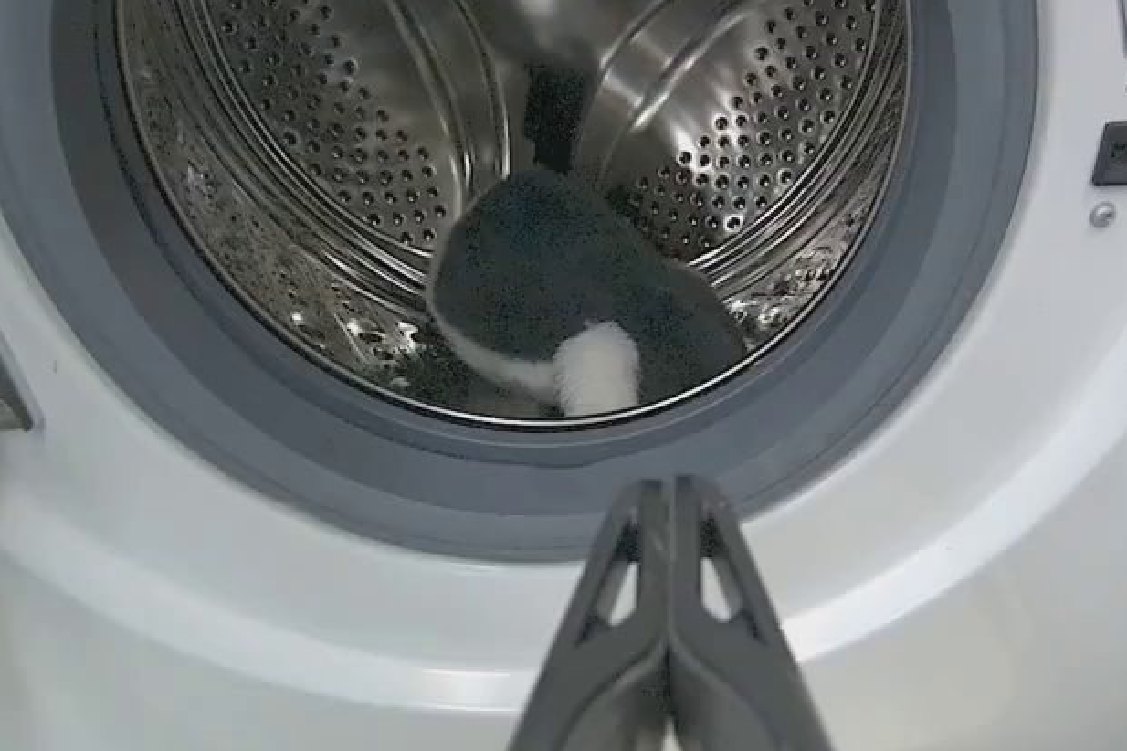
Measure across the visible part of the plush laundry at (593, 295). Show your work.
Actual size: about 12.9 cm
Opposite edges: (514, 392), (643, 236)
Size in the image = sqrt((643 - 514)^2 + (392 - 236)^2) = 202 px
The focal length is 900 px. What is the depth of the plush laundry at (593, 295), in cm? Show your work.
Depth = focal length * actual size / size in the image = 900 * 12.9 / 202 = 57.5 cm
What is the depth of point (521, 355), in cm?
55.7
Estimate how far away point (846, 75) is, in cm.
64.8
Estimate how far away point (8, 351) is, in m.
0.310
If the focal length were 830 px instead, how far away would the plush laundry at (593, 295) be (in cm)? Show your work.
Depth = focal length * actual size / size in the image = 830 * 12.9 / 202 = 53.0 cm
